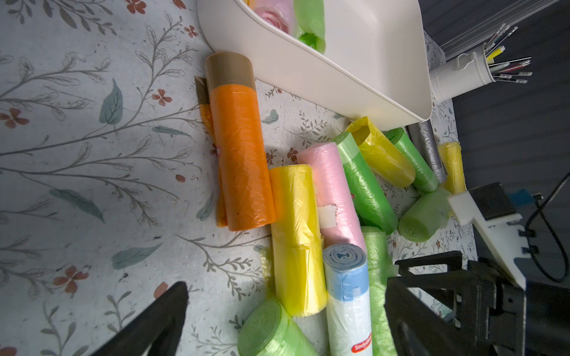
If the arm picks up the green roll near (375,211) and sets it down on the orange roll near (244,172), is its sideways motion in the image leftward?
Yes.
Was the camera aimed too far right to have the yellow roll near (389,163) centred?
No.
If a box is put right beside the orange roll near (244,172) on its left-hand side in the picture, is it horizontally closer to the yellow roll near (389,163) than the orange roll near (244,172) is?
No.
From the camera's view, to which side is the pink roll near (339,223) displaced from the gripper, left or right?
Right.
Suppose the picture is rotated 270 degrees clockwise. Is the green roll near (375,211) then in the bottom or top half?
Top.
